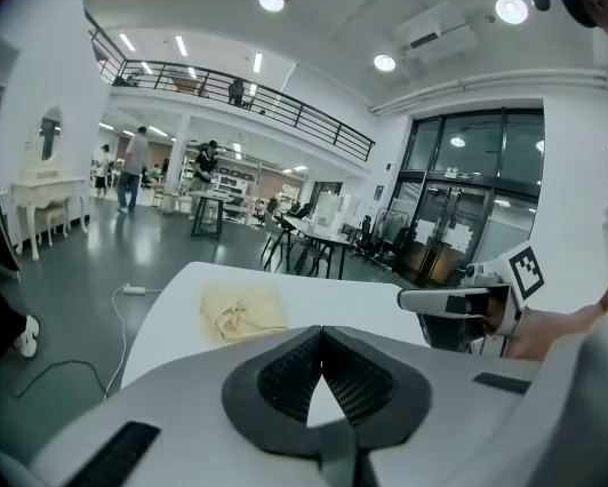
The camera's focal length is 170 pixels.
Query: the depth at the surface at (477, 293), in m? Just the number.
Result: 0.137
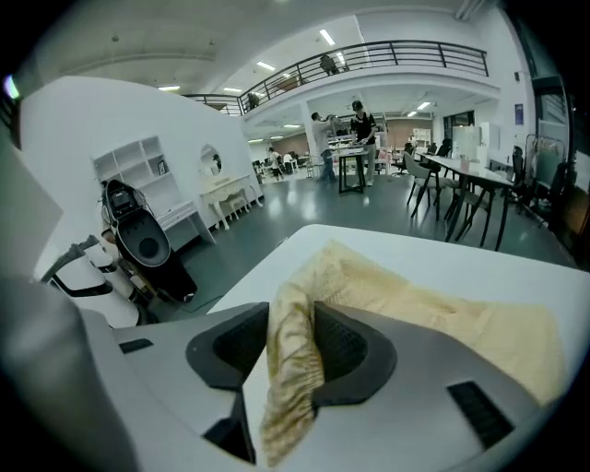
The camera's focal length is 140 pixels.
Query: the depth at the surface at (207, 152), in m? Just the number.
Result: 2.229
